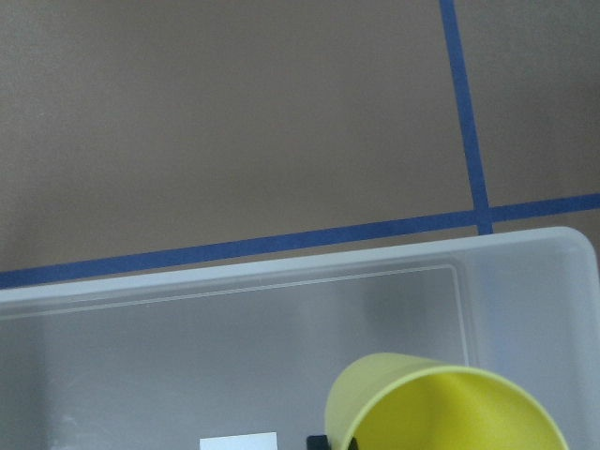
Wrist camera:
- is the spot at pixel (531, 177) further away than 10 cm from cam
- Yes
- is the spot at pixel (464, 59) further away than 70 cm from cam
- No
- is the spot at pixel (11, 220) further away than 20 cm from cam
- Yes
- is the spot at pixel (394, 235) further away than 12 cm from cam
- Yes
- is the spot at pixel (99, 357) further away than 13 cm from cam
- Yes
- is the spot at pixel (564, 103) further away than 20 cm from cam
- Yes
